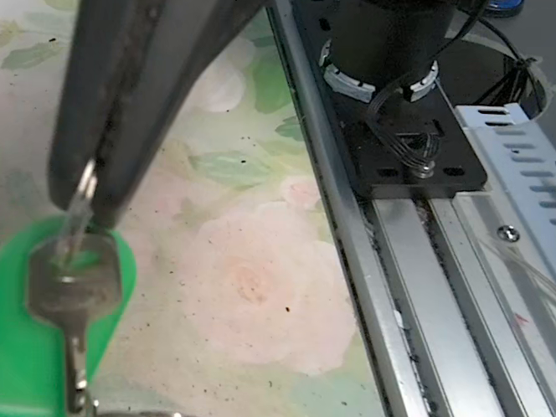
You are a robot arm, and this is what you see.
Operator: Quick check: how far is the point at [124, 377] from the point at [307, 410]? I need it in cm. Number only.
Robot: 8.1
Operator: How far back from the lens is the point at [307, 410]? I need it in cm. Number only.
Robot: 26.6
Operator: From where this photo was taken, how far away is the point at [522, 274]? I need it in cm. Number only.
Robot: 33.6
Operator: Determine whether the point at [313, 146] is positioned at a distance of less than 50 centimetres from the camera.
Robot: yes
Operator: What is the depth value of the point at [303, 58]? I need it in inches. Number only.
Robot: 17.0
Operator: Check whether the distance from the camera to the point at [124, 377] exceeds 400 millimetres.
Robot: no
